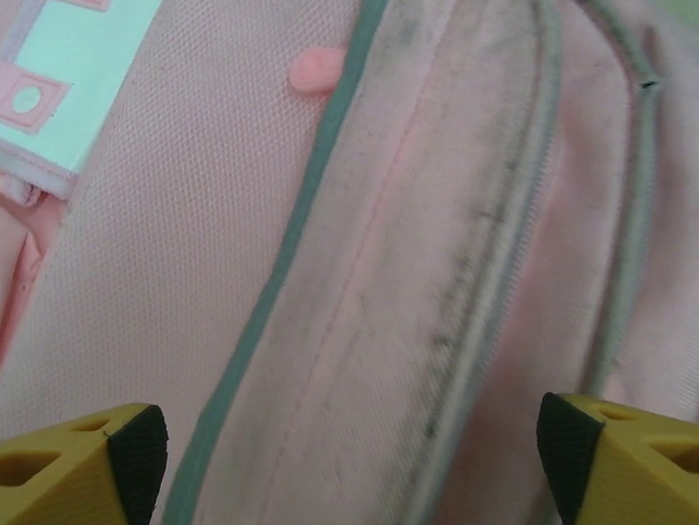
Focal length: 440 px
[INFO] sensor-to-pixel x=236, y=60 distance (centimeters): 14.6
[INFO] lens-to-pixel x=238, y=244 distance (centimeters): 13.7
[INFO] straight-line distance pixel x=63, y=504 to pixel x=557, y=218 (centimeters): 12.3
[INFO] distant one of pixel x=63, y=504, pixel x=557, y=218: pixel x=557, y=218
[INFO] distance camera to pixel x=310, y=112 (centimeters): 13.8
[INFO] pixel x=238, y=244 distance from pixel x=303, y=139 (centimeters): 3.9
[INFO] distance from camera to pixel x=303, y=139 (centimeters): 13.7
